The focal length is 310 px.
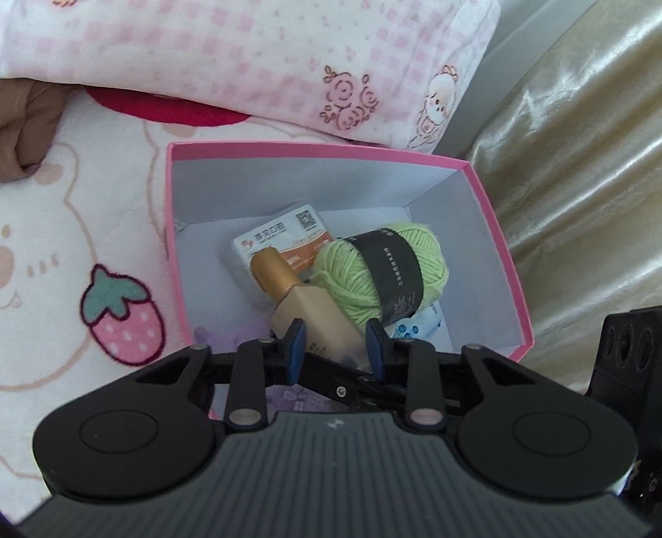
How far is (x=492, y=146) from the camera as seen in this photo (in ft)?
1.820

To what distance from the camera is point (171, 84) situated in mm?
216

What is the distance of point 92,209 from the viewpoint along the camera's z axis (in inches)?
7.69

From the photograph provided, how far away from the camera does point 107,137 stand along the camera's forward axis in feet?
0.699

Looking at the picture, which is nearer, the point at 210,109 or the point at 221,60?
the point at 221,60

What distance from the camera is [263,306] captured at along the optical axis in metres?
0.248

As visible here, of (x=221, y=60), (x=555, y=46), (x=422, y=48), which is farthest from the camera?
(x=555, y=46)

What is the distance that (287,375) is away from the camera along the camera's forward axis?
0.103 metres

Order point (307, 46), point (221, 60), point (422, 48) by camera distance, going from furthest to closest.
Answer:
point (422, 48) > point (307, 46) > point (221, 60)

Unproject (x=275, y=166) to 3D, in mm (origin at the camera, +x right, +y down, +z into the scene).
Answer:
(-40, -60, 203)

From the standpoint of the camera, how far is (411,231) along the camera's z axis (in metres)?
0.238

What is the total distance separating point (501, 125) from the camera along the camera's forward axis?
517mm

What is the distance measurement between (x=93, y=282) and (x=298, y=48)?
0.923 ft

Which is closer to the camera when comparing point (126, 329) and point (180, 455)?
point (180, 455)

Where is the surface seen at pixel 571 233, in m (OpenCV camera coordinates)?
(0.504, -0.046, 0.512)

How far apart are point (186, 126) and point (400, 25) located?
26.8 cm

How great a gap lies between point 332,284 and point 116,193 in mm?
195

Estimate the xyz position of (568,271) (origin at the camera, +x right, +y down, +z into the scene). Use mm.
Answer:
(494, 34, 510)

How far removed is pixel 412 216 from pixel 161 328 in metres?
0.303

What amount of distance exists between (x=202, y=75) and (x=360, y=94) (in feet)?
0.587

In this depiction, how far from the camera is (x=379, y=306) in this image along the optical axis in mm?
208

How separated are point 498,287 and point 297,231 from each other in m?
0.208

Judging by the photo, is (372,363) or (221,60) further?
(221,60)
